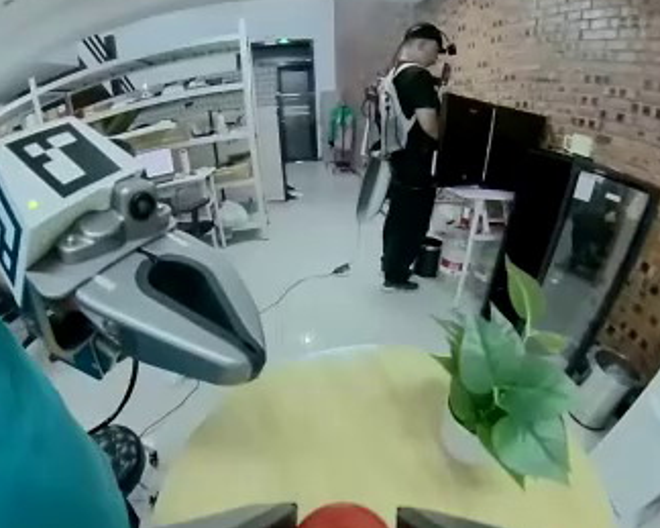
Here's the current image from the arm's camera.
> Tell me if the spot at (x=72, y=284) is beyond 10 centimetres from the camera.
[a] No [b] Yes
b
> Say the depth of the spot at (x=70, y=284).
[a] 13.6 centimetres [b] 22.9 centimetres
a
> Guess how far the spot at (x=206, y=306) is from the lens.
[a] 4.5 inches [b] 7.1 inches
b
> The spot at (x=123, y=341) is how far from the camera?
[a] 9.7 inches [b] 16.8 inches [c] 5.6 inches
c
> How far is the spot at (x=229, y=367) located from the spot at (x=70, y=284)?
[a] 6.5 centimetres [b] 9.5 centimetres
b
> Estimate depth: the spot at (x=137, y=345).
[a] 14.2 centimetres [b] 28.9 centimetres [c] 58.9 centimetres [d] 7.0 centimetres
a
